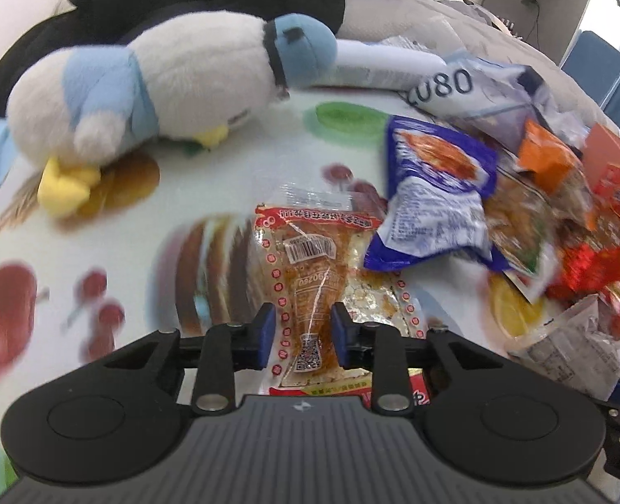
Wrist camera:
Let me check the distance from the spot at pixel x=236, y=290 to the spot at pixel x=303, y=306. Report lengths in m.
That's roughly 0.045 metres.

which one is more distant the spot at pixel x=102, y=89 or the spot at pixel x=362, y=164
I think the spot at pixel x=362, y=164.

Compute the depth of the spot at pixel x=303, y=306 in camera coordinates. Report lengths in m.
Roughly 0.154 metres.

